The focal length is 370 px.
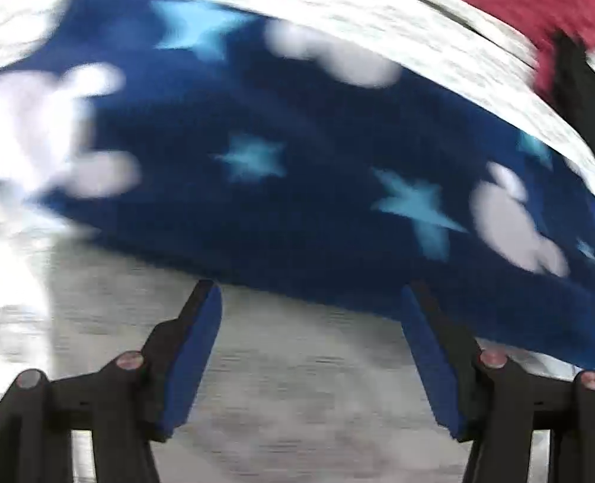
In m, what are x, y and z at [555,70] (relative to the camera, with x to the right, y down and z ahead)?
(0.367, -0.232, 0.375)

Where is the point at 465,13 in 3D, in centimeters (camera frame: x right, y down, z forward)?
(22.0, -29.2, 36.7)

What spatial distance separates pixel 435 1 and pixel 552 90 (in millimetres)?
210

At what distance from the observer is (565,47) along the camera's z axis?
38.4 centimetres

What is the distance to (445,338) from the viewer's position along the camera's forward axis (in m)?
0.085

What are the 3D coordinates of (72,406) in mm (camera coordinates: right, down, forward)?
(-48, 37, 61)

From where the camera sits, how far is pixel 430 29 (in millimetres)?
341

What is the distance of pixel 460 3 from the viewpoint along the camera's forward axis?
1.193 feet

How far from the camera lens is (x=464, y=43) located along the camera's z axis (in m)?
0.357

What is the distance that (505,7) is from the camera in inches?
15.90

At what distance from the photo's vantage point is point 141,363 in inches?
2.89

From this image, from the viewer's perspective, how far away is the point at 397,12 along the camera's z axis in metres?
0.332

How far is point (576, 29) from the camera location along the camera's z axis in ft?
1.399
